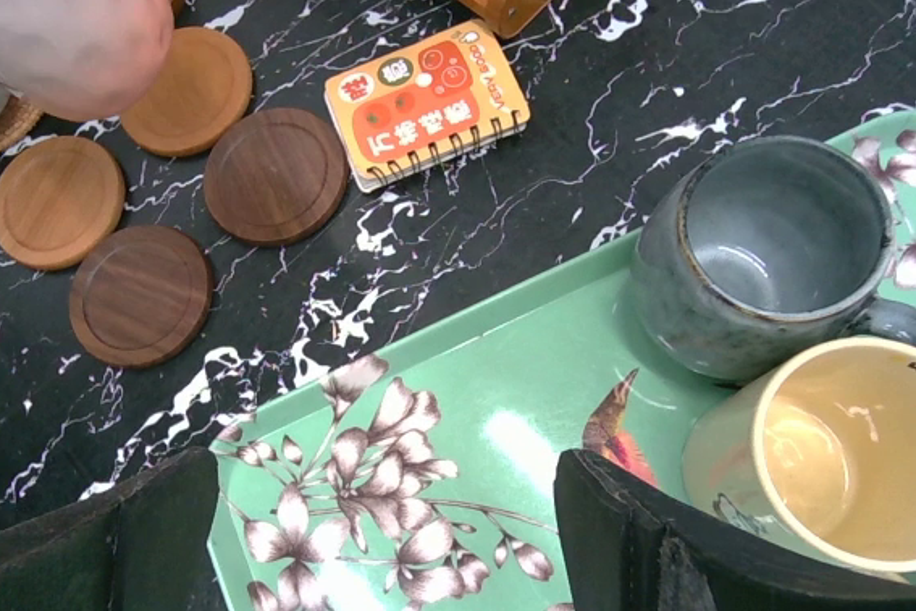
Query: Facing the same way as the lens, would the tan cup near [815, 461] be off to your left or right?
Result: right
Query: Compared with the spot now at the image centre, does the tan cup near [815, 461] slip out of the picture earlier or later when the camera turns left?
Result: earlier
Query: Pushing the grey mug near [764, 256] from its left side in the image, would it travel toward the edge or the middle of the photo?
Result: the edge
